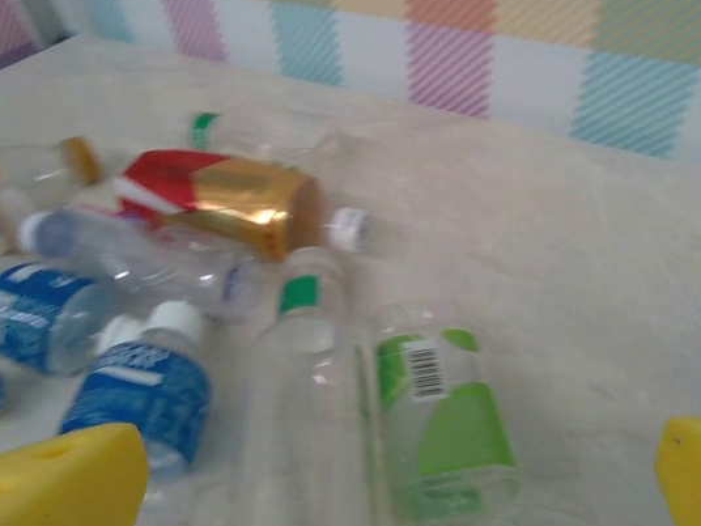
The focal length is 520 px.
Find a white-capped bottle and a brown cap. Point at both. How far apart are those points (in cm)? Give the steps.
White-capped bottle: at (145, 382), depth ≈ 24.7 cm
Brown cap: at (79, 151), depth ≈ 44.8 cm
Gap across the image ≈ 21.8 cm
Depth gap = 44.8 − 24.7 = 20.1 cm
Total distance = √(gap across the image² + depth gap²) = √(21.8² + 20.1²) = 29.7 cm
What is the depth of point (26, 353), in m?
0.291
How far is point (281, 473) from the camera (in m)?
0.273
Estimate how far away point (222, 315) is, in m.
0.342
